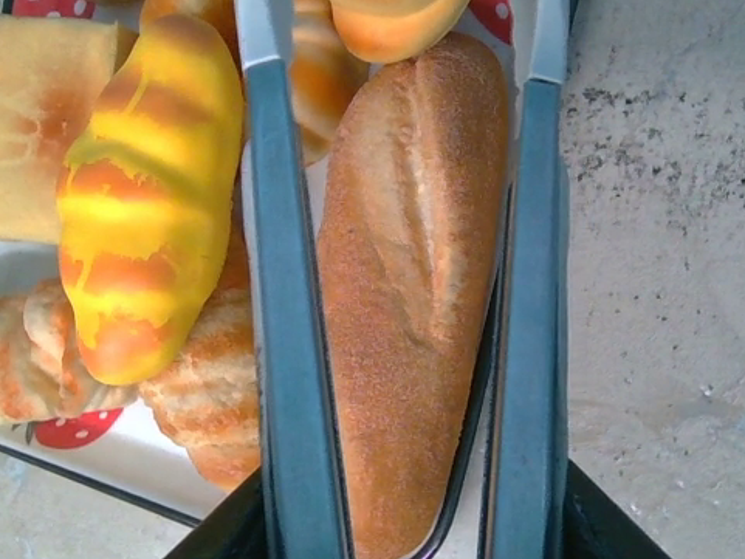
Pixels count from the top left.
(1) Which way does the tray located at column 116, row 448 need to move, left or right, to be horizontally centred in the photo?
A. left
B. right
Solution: B
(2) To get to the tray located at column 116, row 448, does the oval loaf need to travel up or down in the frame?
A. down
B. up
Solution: A
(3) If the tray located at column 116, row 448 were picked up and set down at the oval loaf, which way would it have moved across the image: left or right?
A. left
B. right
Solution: B
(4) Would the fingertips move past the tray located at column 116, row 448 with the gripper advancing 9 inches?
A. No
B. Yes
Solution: B
